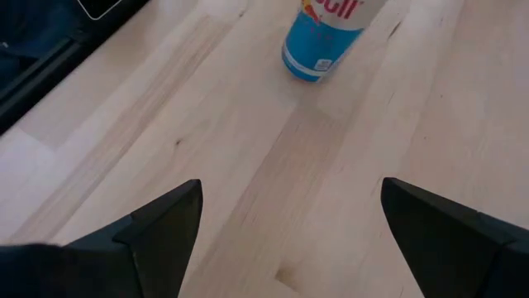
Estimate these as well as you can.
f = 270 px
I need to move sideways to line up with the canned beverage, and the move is 3 centimeters right.
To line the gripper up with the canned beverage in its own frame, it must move 7 centimeters up.
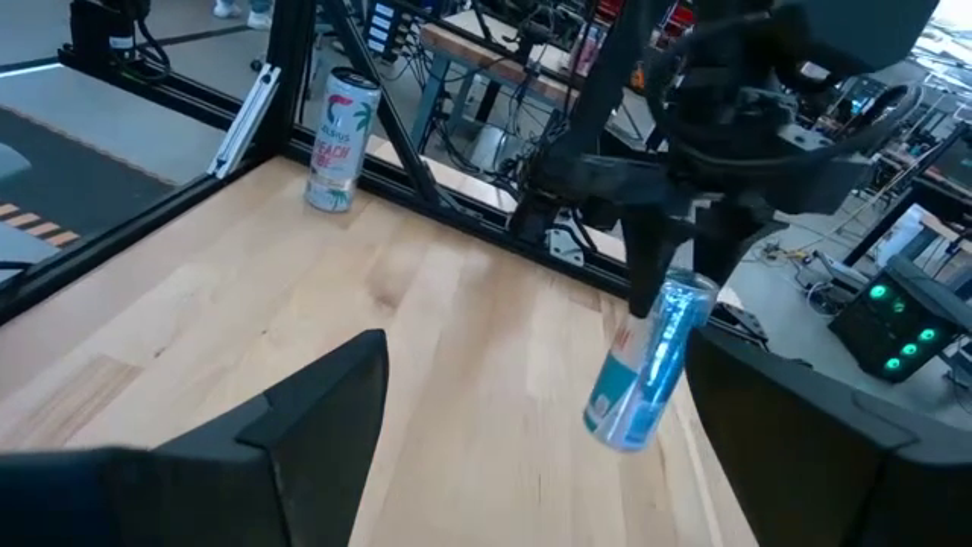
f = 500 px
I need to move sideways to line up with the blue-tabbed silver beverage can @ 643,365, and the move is 10 centimeters right.
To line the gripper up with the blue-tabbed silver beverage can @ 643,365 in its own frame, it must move 13 centimeters down.
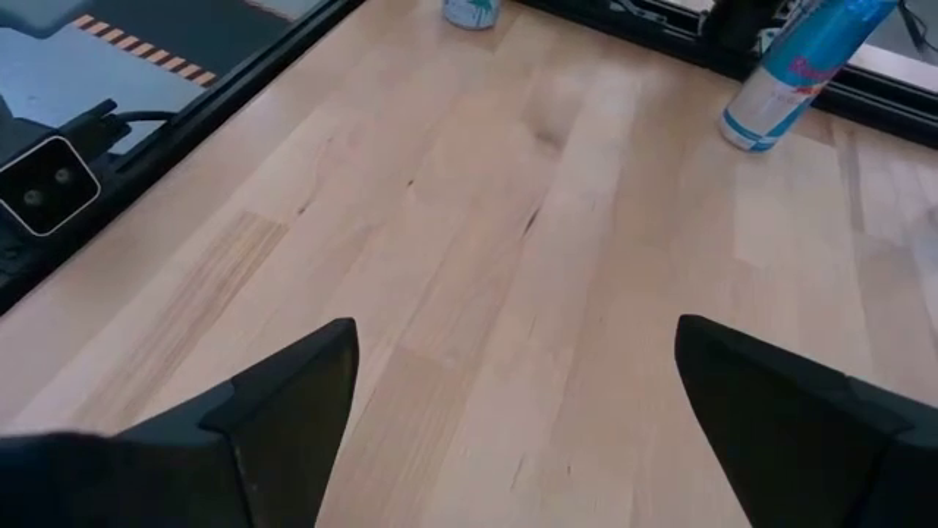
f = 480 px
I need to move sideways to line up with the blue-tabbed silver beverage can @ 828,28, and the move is 24 centimeters right.
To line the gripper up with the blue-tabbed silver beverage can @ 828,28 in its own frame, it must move 9 centimeters up.
